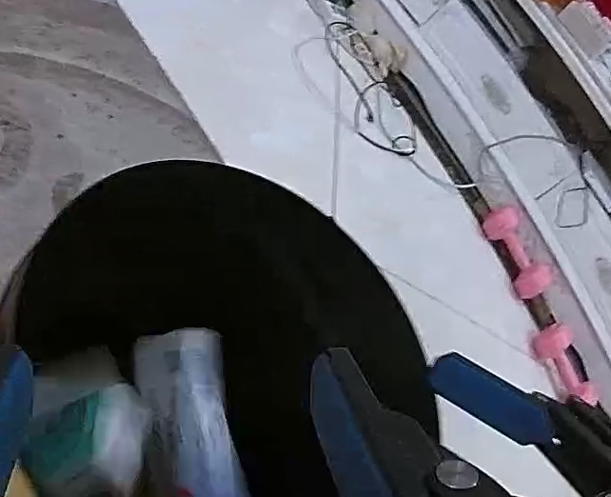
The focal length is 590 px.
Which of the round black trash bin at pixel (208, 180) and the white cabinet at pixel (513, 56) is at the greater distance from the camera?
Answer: white cabinet
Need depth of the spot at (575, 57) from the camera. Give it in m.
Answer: 1.244
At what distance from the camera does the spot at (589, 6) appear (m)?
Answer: 1.250
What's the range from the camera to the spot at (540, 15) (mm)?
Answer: 1272
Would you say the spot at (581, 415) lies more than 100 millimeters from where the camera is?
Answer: yep
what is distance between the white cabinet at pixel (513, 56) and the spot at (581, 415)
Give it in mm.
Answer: 1392
